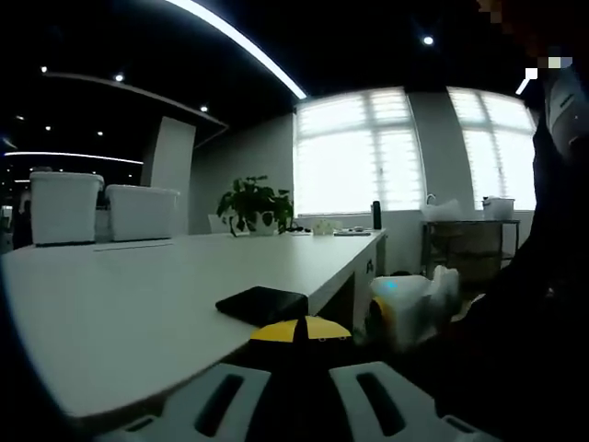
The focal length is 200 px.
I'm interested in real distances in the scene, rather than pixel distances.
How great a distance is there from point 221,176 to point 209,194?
47.6 centimetres

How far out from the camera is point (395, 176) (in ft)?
6.88

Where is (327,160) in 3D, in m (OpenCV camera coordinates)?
(0.361, -0.863, 2.511)

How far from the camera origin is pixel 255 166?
3028 mm

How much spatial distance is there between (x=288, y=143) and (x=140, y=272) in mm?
2861

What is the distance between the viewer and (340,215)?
2.37 metres

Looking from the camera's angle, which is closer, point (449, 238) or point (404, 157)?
point (449, 238)

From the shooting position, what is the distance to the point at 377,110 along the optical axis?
2.17 meters

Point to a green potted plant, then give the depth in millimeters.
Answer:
(255, 201), 967 millimeters

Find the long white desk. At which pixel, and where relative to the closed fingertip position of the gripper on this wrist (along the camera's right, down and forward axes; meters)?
(166, 294), offset (-0.121, 0.013, 0.014)

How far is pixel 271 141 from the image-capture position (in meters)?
2.90

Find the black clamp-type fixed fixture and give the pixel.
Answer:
(262,304)

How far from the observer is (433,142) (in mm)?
1822

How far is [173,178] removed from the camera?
2.58m

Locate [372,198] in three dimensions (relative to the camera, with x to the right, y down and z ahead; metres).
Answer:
(0.875, -0.318, 2.239)

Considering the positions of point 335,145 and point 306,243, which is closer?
point 306,243

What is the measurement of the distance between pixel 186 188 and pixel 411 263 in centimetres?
349.4

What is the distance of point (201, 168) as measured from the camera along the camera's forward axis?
3.75 meters

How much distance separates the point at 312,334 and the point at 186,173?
3469mm

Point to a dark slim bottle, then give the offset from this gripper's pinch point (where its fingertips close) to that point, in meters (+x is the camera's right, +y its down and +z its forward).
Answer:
[376,215], offset (0.603, -0.125, 1.319)

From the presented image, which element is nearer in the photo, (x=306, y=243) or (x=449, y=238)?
(x=306, y=243)
